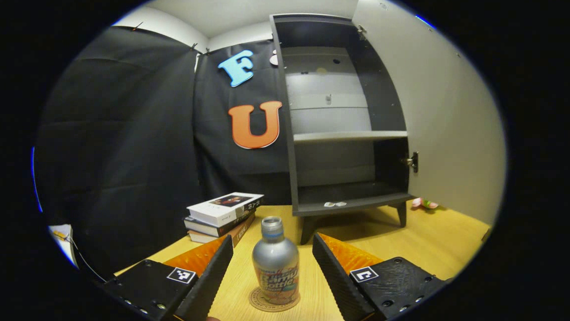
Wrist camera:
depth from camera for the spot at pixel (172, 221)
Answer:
0.615 m
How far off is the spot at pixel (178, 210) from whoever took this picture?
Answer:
0.662 m
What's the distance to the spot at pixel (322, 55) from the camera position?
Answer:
0.618 m
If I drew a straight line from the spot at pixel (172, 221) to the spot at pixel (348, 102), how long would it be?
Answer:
1.064 m
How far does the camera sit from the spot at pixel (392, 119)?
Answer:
0.417 m
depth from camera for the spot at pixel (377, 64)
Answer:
0.395 m
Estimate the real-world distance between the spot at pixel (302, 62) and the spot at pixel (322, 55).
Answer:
0.118 m
